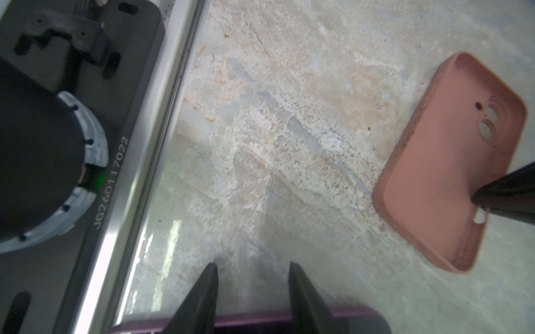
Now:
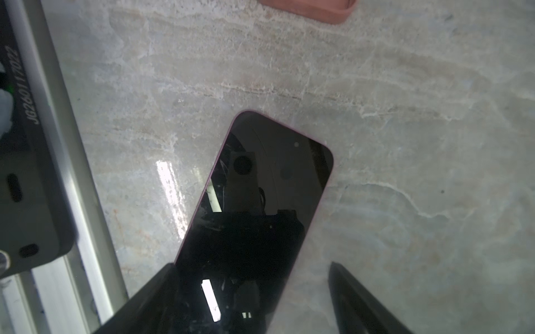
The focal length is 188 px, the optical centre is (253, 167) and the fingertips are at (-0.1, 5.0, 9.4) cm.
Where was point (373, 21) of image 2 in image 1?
[476, 284]
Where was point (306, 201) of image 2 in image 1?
out of view
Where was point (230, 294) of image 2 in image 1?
out of view
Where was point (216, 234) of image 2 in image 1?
out of view
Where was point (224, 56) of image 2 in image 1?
[328, 249]
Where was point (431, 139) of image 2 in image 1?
out of view
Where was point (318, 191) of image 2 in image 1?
out of view
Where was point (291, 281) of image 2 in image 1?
out of view
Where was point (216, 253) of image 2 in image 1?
out of view
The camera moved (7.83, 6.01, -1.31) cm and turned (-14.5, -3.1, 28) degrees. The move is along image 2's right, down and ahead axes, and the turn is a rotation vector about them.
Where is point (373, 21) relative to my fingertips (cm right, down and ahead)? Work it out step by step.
Match in image 1: (476, 284)
Lens distortion: small
Without the rotation = (476, 284) rotated by (14.5, 3.1, -28) degrees = (509, 116)
Parallax in x = 509 − 373 = 136 px
Pixels from centre = 509 − 253 = 256 px
Depth = (focal length × move right − pixels from centre × move ahead) ÷ parallax = (188 × 7.83 − 256 × (-1.31)) ÷ 136 = (1472.04 − (-335.36)) ÷ 136 = 1807.4 ÷ 136 = 13.3 cm
Right of the camera ≈ 8.6 cm
Down from the camera ≈ -9.8 cm
Offset = (right, down, depth) − fingertips = (8.6, -9.8, 13.3) − (-0.1, 5.0, 9.4) = (8.7, -14.8, 3.9) cm
Would closing now pinch that exact spot? no
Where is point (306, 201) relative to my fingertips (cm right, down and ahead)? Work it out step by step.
Match in image 1: out of view, so can't triangulate
Depth ≈ 12.8 cm
Right of the camera = (x − centre x) × depth ÷ focal length = (306 − 253) × 12.8 ÷ 188 = 3.6 cm
Down from the camera = (y − centre y) × depth ÷ focal length = (201 − 167) × 12.8 ÷ 188 = 2.3 cm
Offset = (right, down, depth) − fingertips = (3.6, 2.3, 12.8) − (-0.1, 5.0, 9.4) = (3.7, -2.7, 3.4) cm
Would closing now pinch that exact spot? no
